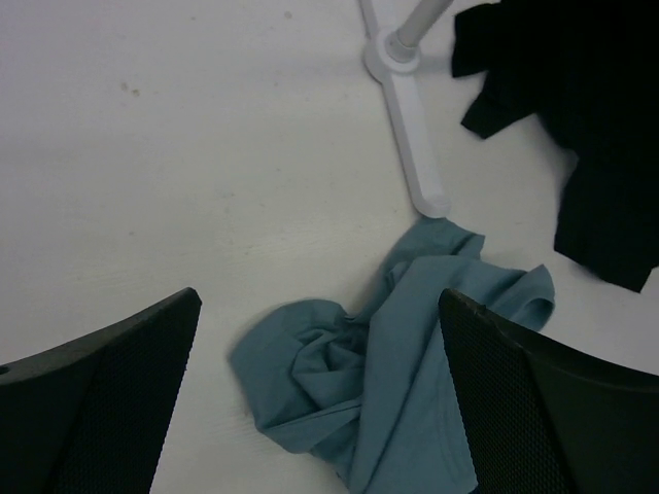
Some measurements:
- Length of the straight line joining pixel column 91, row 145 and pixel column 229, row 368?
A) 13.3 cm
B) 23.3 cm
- B
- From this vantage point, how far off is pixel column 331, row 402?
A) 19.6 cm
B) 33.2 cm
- B
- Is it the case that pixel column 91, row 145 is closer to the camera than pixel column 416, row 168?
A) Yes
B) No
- A
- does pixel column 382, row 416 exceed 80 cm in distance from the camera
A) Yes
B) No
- B
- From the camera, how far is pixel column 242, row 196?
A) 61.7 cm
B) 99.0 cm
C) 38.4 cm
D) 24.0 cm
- C
